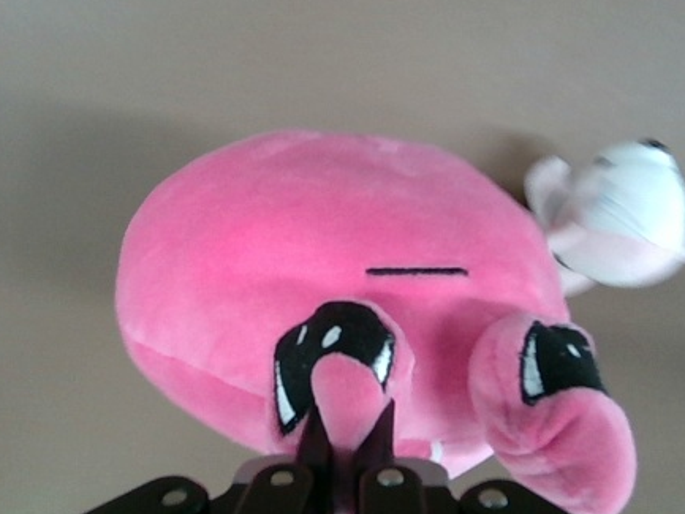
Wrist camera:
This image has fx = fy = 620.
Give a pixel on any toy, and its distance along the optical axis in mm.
<306, 255>, 192 mm
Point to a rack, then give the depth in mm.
I don't see any rack in this image.
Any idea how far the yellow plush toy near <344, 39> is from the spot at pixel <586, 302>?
I can't spot any yellow plush toy.
